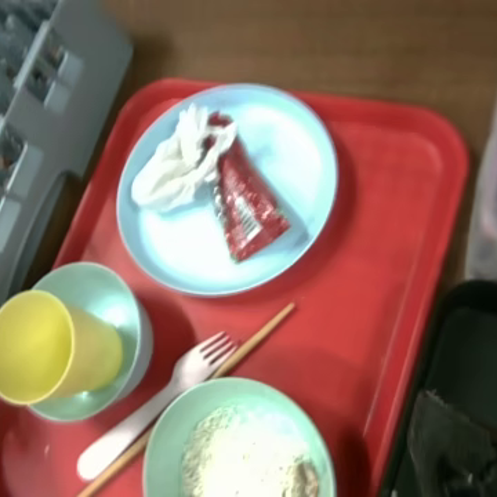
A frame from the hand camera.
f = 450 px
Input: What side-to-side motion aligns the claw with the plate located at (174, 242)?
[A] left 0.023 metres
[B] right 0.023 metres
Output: A
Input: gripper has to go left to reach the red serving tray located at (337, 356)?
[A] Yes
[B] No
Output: B
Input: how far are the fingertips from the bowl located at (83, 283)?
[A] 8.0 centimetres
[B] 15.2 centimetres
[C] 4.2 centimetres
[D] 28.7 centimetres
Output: D
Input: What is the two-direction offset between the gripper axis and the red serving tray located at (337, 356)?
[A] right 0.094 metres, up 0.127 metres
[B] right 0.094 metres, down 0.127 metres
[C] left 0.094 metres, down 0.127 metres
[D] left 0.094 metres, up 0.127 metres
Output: B
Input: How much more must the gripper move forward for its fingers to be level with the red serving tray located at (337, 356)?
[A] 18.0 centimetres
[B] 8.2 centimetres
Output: A
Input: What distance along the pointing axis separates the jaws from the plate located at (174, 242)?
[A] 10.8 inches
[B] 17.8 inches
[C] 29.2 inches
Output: A
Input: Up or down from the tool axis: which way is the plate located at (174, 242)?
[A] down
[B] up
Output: A
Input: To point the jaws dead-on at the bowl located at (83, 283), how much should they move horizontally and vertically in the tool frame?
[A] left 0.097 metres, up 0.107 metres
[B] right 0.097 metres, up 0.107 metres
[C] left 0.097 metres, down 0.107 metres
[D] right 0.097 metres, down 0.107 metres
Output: C
